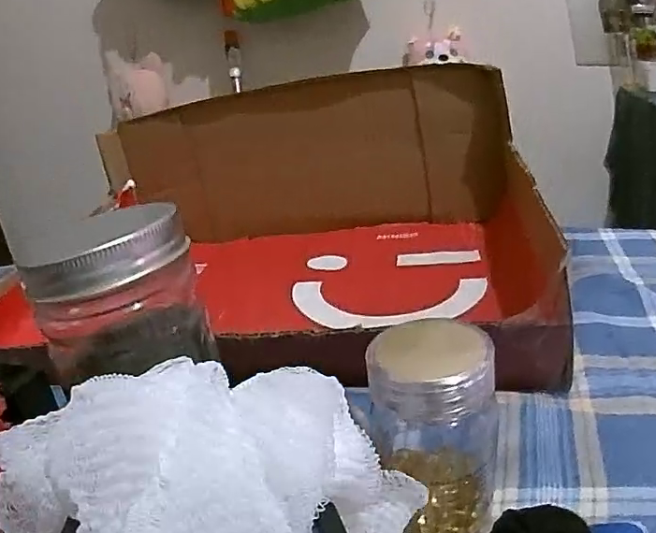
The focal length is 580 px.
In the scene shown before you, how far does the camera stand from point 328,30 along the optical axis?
1.320m

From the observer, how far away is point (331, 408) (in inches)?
4.72

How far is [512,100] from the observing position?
4.261ft

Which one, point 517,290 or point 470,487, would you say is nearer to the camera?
point 470,487

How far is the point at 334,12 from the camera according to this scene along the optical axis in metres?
1.302

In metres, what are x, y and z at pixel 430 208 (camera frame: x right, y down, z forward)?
(0.091, -0.052, 0.506)

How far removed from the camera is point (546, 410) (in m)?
0.254

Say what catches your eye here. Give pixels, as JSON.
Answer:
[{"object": "white mesh bath puff", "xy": [196, 515]}]

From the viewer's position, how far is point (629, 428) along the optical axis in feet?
0.763

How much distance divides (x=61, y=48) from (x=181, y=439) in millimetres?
1664

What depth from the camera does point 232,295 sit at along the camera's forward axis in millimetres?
424

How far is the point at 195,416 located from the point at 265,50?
139.0 centimetres

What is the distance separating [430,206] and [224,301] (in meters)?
0.205

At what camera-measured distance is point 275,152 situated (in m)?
0.516

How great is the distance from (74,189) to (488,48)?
1.224 meters

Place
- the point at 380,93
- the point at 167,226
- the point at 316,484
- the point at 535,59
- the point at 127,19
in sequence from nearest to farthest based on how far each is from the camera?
the point at 316,484 → the point at 167,226 → the point at 380,93 → the point at 535,59 → the point at 127,19

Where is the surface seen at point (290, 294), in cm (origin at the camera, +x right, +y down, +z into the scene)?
(-2.7, 1.9, 41.0)

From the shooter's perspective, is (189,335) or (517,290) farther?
(517,290)
